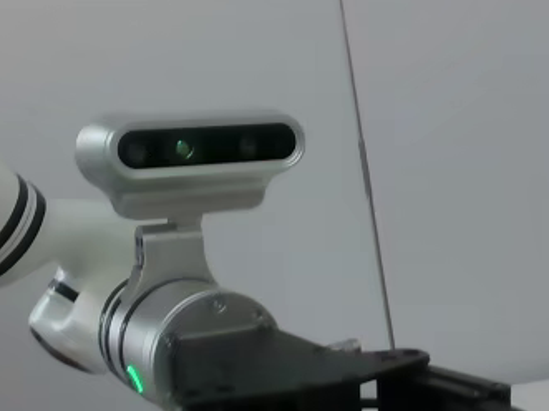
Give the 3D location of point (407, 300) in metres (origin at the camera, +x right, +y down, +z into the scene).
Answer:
(0.112, 0.080, 0.839)

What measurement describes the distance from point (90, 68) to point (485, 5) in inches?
12.58

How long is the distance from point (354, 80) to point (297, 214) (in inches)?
4.69

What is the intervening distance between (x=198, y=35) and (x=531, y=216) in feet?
1.02

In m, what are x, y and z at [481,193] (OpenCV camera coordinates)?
(0.171, -0.010, 0.827)

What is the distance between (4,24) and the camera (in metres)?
0.81

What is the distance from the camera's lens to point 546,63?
0.81 m

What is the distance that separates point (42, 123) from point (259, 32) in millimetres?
190

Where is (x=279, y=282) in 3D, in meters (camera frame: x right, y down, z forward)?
(0.004, 0.065, 0.838)

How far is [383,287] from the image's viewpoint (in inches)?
32.95

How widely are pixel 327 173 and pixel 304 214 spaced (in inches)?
1.56

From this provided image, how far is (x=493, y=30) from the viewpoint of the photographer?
31.77 inches

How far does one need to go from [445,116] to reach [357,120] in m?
0.07

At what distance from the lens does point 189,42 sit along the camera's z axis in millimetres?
810

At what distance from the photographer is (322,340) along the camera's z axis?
84.4 centimetres

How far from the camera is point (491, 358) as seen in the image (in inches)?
33.27

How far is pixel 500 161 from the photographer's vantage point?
82.3cm

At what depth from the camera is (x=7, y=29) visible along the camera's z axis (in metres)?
0.81
